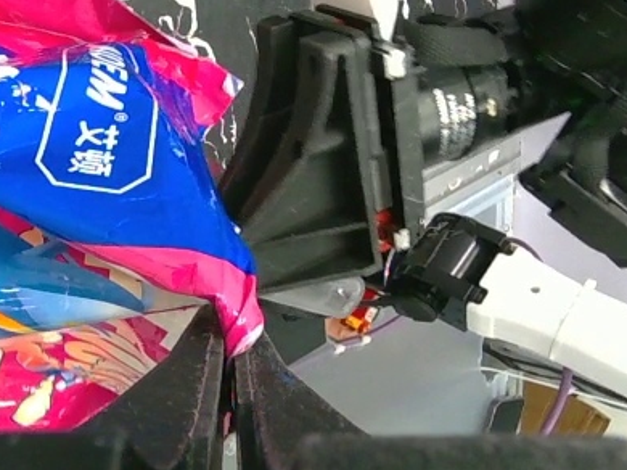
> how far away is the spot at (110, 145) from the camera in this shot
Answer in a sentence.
The distance from the camera to the spot at (110, 145) is 128 millimeters.
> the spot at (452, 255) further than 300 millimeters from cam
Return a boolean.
true
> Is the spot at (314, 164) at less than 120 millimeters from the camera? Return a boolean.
false
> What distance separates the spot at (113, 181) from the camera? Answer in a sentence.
From the look of it, the spot at (113, 181) is 125 millimeters from the camera.
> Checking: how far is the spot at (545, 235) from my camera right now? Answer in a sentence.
The range from the camera to the spot at (545, 235) is 817 millimeters.
